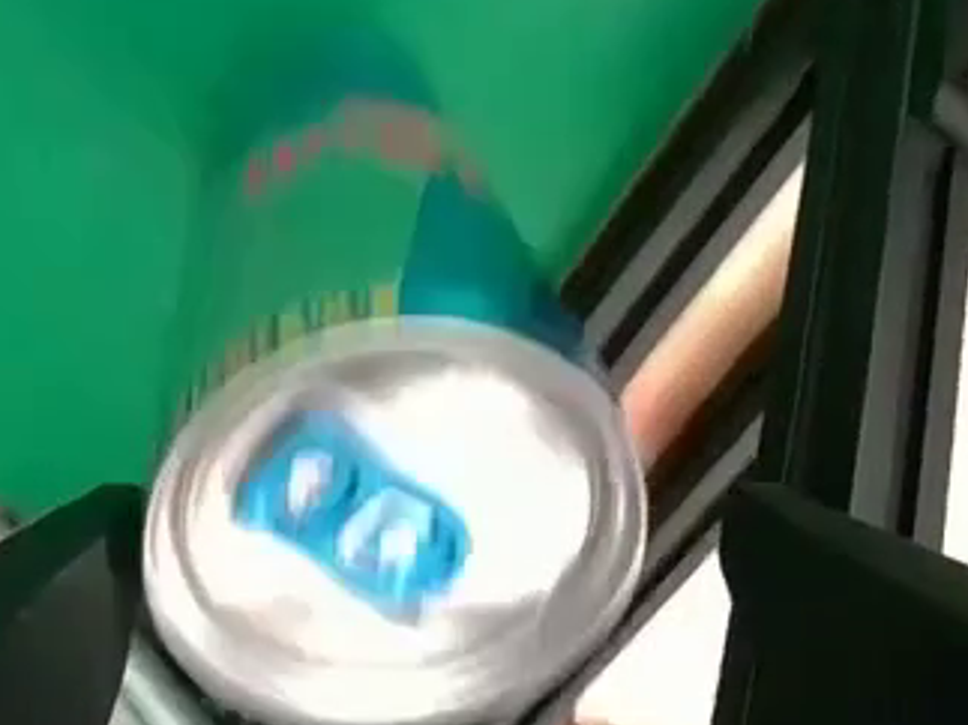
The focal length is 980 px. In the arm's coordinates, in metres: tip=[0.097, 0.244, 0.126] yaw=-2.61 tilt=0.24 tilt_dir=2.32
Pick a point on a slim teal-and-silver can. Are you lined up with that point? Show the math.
Slim teal-and-silver can: at (388, 510)
Going straight down, the gripper lands at: (456, 529)
Gap right in the picture: about -0.008 m
Gap up in the picture: about 0.008 m
Picture right, in the arm's axes = (cos(yaw), sin(yaw)) = (cos(-2.61), sin(-2.61)) = (-0.862, -0.507)
Picture up, in the arm's axes = (-sin(yaw), cos(yaw)) = (0.507, -0.862)
Move = gap right * picture right + gap up * picture up = -0.008 * (-0.862, -0.507) + 0.008 * (0.507, -0.862) = (0.011, -0.003) m
Goal = tip + move = (0.097, 0.244) + (0.011, -0.003) = (0.108, 0.241) m
Distance to move = sqrt(0.011^2 + (-0.003)^2) = 0.011 m
Lined up (within 0.02 m)? 0.011 < 0.02, so yes
